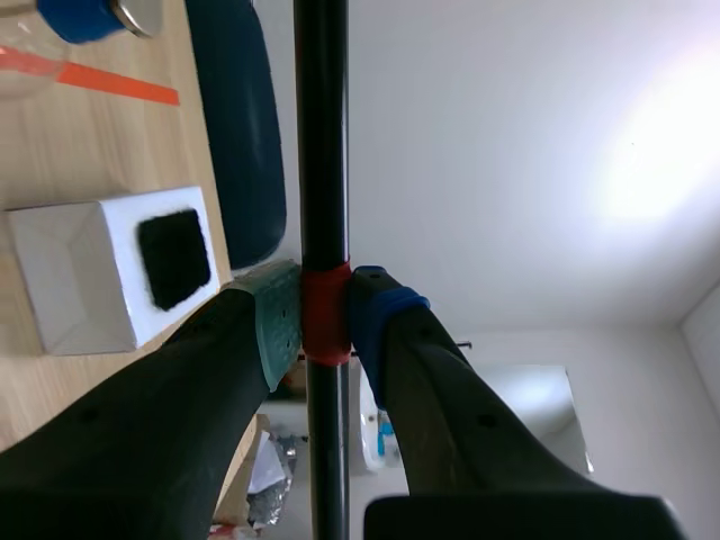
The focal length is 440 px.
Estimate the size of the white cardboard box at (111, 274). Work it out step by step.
Physical size ≈ 15.7 cm
Edges: (27, 286), (214, 261)
Size in pixels = √((214 − 27)² + (286 − 261)²) = 189 px
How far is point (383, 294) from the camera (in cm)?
10.0
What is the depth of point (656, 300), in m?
2.334
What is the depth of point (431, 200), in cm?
174.9
